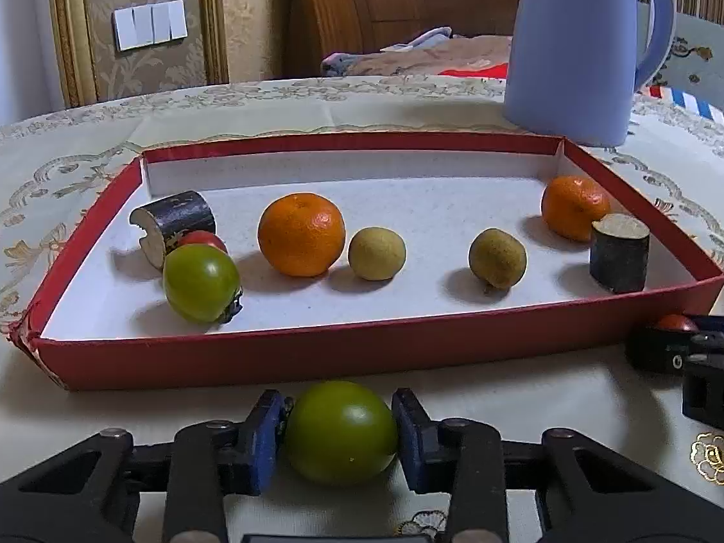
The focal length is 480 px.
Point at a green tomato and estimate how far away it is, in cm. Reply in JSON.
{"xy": [339, 434], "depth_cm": 12.7}
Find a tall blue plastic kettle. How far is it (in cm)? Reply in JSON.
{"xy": [574, 72], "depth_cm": 40.9}
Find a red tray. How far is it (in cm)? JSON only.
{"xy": [97, 324], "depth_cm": 21.1}
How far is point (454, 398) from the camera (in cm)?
17.6
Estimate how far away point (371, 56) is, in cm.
116.5
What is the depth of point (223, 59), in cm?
103.5
